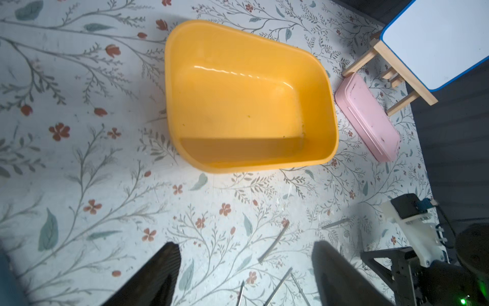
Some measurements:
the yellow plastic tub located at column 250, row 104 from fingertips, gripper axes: 1 cm right / 3 cm up / 22 cm forward.
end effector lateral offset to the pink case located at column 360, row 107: 25 cm right.
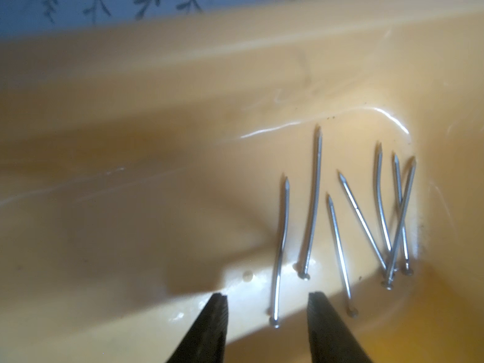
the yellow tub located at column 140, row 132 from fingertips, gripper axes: 5 cm left / 7 cm up / 2 cm forward.
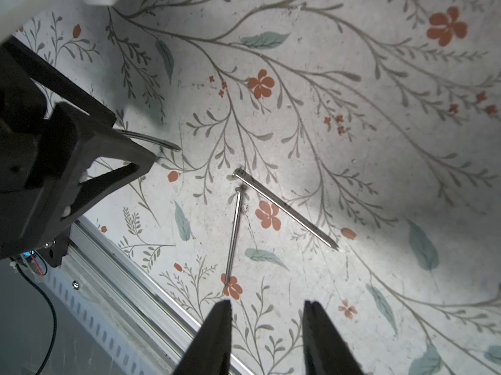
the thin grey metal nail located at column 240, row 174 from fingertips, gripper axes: 2 cm left / 2 cm up / 8 cm forward.
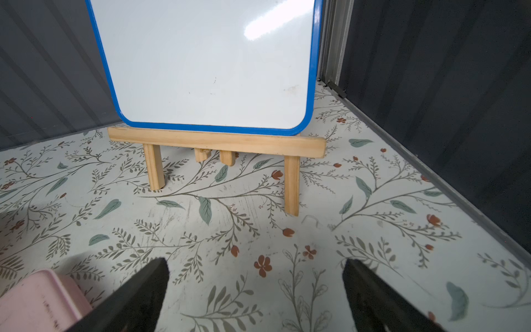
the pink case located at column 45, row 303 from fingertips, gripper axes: 20 cm left / 10 cm down / 3 cm forward.
